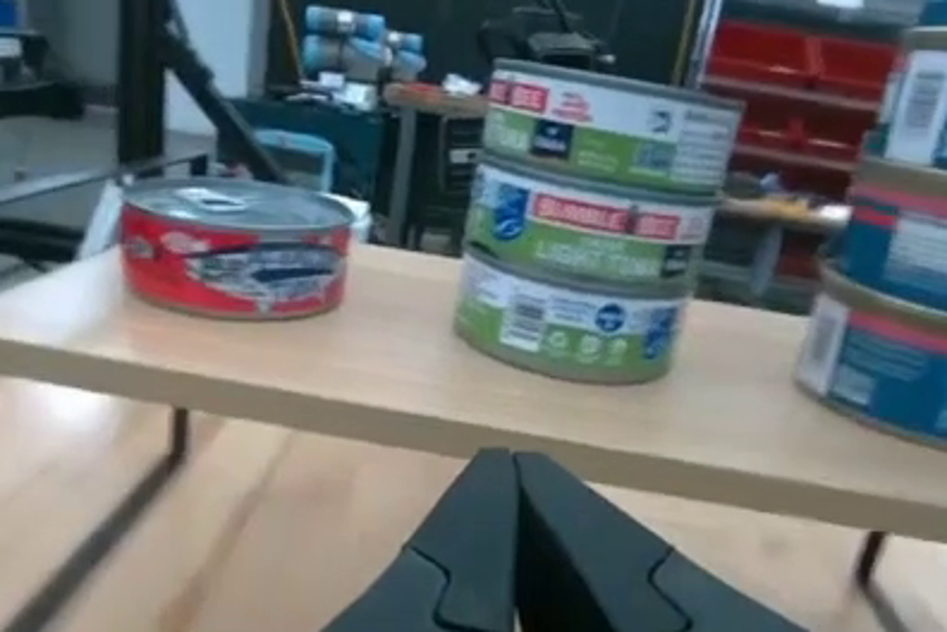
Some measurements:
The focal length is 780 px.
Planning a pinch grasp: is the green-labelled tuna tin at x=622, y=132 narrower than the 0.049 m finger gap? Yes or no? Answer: yes
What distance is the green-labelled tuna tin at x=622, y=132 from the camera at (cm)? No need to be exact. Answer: The camera is 23 cm from the green-labelled tuna tin at x=622, y=132.
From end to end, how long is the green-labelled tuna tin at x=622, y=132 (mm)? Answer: Around 78 mm, longest side.
